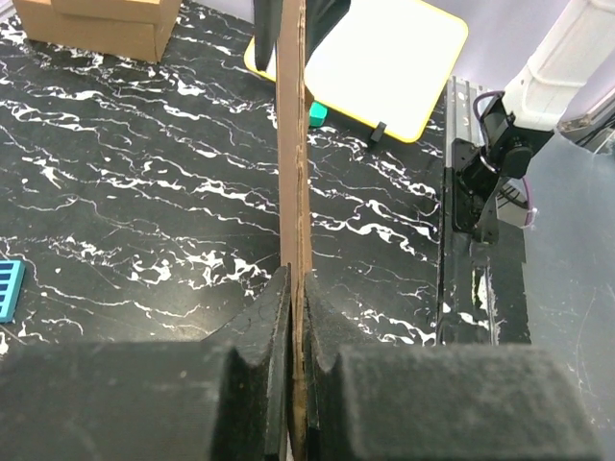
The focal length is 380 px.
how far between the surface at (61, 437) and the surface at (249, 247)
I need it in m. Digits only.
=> 0.418
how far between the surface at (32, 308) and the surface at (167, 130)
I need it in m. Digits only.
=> 0.275
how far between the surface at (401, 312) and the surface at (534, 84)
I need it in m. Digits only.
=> 0.305
